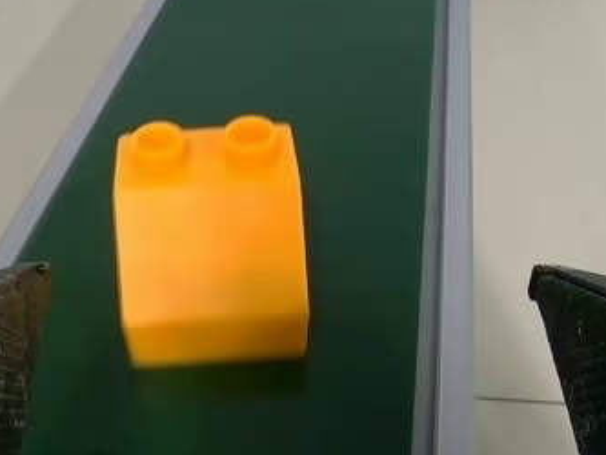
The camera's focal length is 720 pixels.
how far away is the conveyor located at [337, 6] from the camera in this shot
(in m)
0.200 meters.
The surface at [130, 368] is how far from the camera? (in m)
0.113 meters.
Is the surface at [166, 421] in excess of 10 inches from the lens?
No.
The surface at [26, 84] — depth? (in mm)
313 millimeters.
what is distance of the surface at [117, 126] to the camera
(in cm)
16.0 centimeters.
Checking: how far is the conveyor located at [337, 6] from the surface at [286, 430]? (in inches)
5.1 inches.
